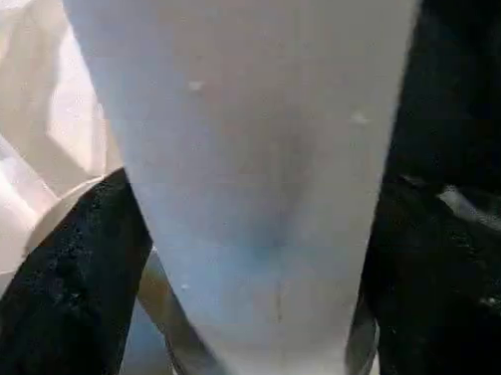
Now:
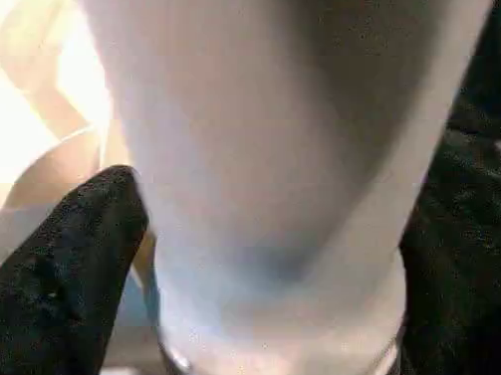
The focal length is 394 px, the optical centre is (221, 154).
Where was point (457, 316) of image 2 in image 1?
on the gripper
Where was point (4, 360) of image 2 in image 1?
on the gripper
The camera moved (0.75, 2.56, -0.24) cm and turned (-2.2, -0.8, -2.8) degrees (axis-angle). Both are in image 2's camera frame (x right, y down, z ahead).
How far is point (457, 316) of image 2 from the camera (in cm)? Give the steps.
Match in image 1: it moves with the camera, so can't triangulate
Depth ≈ 6.1 cm
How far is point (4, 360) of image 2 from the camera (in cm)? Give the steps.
Match in image 1: it moves with the camera, so can't triangulate
Depth ≈ 5.7 cm
